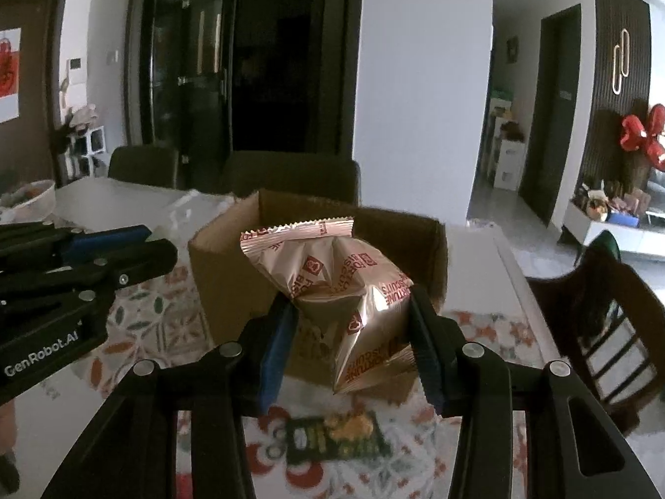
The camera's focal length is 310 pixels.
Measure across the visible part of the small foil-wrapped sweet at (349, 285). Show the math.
True span ~ 3.6 cm
Edge pixels: (304, 316), (389, 260)
Span in pixels = sqrt((389 - 304)**2 + (316 - 260)**2) = 102 px
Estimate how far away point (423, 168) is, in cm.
139.4
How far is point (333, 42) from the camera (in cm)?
136.3
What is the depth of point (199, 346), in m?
0.311
